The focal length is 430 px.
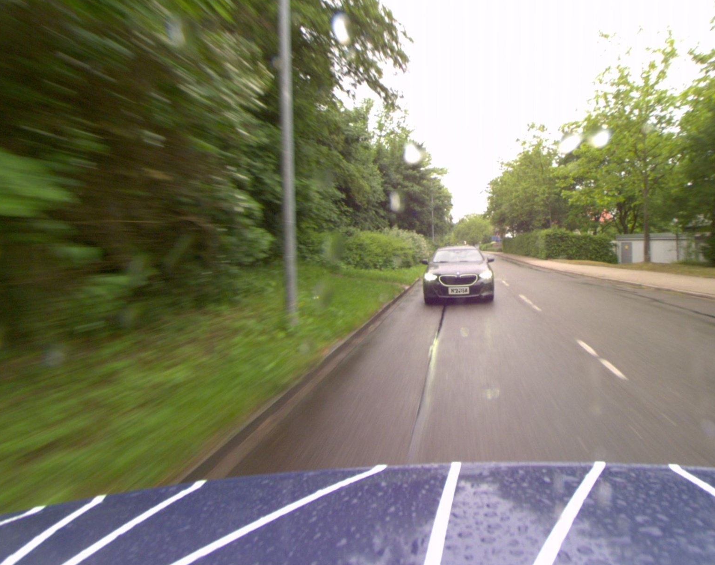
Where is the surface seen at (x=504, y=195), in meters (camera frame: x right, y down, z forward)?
(16.31, -9.58, 44.25)

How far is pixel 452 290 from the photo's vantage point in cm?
1038

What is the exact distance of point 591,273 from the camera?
18176 mm

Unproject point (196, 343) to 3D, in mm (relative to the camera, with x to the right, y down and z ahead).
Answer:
(-2046, 797, 6491)

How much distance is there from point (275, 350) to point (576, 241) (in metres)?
32.3

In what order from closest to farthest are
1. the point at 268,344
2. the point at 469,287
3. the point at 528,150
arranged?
the point at 268,344, the point at 469,287, the point at 528,150

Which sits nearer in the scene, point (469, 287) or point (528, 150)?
point (469, 287)

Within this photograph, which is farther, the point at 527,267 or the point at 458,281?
the point at 527,267

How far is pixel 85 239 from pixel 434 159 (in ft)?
252

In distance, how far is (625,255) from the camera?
3101 cm

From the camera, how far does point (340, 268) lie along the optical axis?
57.9 feet

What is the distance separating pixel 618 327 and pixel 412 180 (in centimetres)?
3186

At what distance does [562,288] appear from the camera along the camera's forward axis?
13.7m

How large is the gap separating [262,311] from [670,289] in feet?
39.2

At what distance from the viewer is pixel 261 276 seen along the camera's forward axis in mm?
12762

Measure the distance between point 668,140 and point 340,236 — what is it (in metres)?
15.5

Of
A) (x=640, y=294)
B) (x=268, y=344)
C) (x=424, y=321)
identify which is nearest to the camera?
(x=268, y=344)

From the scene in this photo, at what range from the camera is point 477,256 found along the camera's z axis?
519 inches

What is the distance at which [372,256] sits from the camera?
19.9 m

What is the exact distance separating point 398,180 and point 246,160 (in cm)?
2911

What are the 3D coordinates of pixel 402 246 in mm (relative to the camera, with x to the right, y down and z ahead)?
(2446, -1892, 21971)

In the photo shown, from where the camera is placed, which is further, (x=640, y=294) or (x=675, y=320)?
(x=640, y=294)

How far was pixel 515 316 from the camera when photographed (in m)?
8.97
